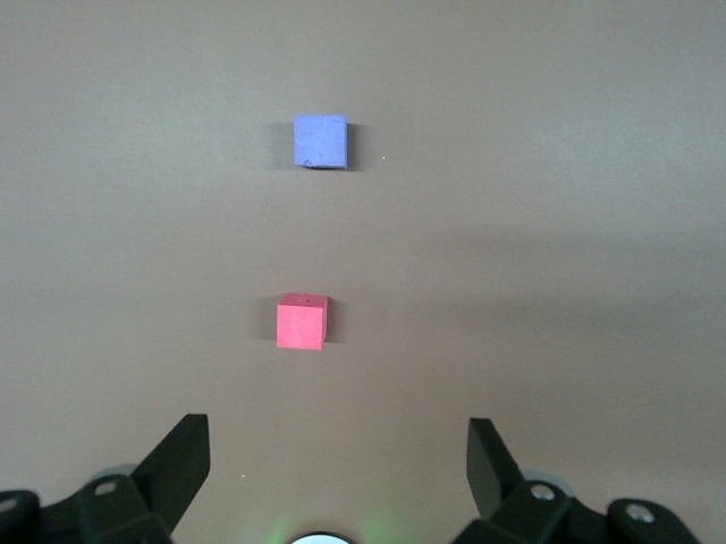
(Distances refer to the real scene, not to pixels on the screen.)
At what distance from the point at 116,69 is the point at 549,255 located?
2.068ft

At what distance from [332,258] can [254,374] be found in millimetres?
212

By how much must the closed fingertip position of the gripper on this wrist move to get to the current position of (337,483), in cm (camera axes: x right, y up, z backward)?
(-3.6, -26.4, -52.7)

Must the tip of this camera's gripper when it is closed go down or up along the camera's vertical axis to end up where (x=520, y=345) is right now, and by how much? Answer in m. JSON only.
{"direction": "down", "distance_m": 0.038}

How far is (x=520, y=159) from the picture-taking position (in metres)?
0.587

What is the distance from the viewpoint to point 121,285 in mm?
626

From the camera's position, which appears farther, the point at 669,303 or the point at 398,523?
the point at 398,523

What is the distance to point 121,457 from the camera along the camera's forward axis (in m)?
0.684

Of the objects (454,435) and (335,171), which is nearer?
(335,171)

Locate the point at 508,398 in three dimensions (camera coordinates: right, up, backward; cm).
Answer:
(21.4, -18.3, -65.9)

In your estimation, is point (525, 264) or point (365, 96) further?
point (525, 264)

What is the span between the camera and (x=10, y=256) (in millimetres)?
617

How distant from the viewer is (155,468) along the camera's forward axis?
116 mm

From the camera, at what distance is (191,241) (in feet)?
2.009

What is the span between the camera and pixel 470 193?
0.597 m

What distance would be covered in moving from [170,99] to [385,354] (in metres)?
0.454

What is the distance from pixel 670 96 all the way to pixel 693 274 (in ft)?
0.810

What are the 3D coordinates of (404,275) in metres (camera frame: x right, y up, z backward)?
(0.053, 0.001, -0.621)

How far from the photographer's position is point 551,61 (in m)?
0.561

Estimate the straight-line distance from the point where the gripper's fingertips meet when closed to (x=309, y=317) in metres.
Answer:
0.415

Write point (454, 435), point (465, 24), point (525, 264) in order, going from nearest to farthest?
point (465, 24) → point (525, 264) → point (454, 435)

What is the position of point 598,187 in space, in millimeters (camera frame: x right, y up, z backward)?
(315, 122, -594)

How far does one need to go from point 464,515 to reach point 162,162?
2.292 ft

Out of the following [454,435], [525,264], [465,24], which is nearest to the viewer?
[465,24]

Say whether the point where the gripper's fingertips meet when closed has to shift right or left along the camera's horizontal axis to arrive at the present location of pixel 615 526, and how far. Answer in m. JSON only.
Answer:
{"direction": "right", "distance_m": 0.065}

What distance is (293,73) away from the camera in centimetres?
56.5

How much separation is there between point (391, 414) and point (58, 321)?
0.510m
